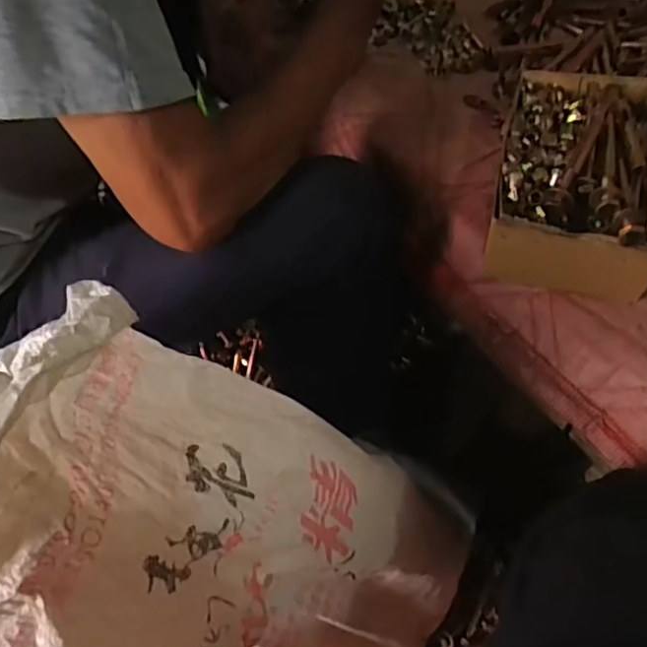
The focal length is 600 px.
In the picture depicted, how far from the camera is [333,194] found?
0.510 m

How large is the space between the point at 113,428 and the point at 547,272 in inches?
13.73

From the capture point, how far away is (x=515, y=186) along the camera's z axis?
471mm

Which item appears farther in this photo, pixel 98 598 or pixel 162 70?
pixel 162 70

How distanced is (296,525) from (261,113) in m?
0.322

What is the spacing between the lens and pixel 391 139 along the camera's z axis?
61.9 cm

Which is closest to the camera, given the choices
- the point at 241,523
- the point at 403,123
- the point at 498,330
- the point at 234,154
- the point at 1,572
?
the point at 1,572

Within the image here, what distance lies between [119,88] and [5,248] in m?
0.215

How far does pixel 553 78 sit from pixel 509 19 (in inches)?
7.84

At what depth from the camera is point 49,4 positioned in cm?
36.6

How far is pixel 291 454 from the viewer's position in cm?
45.7

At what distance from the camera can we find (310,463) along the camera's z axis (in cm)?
46.6

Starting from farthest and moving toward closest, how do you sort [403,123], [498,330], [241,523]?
[403,123] → [498,330] → [241,523]

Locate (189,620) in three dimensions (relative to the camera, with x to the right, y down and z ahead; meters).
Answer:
(-0.086, 0.191, 0.375)

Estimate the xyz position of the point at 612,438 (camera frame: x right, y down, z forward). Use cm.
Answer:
(23.1, 9.3, 47.1)

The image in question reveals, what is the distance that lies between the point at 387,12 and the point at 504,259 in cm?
39.5

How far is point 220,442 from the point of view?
405 millimetres

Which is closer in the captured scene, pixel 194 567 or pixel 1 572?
pixel 1 572

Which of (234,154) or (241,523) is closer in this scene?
(241,523)

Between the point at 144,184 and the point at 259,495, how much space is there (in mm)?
237

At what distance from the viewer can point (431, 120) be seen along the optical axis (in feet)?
2.062

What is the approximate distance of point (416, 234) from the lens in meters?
0.600

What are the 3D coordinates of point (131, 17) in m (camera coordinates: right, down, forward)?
(-0.122, -0.194, 0.393)
